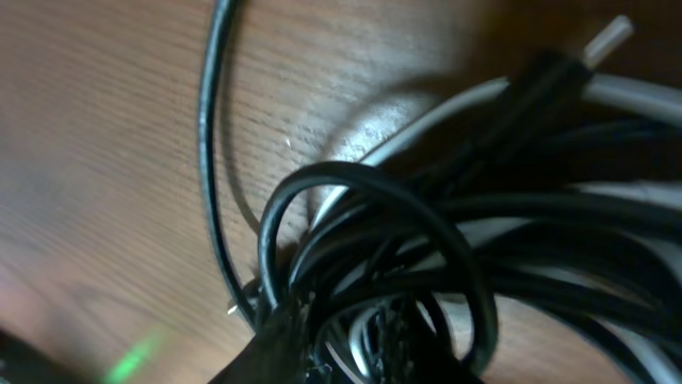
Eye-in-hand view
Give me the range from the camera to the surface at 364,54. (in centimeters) approximately 7 centimeters
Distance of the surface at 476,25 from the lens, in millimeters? approximately 63 millimeters
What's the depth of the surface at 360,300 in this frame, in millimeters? approximately 80 millimeters
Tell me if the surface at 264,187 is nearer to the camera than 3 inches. nope
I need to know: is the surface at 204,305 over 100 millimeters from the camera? yep
